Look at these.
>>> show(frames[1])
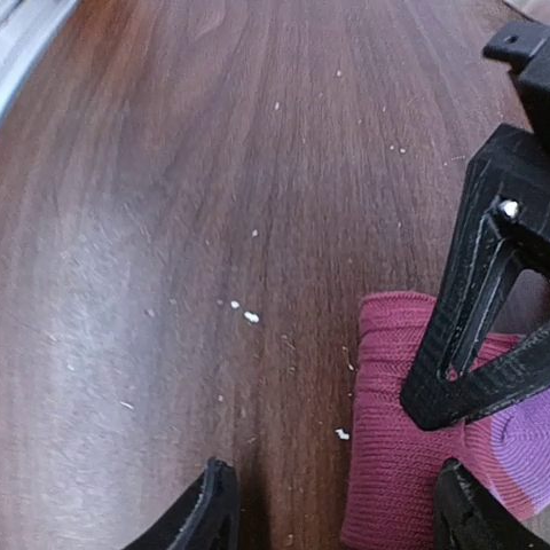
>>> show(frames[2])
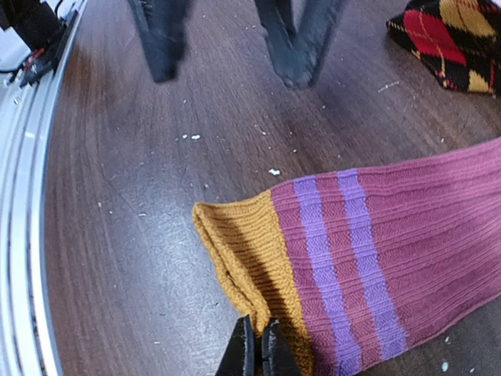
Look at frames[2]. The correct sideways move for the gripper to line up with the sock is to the right.
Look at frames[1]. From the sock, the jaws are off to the left as seen in the photo.
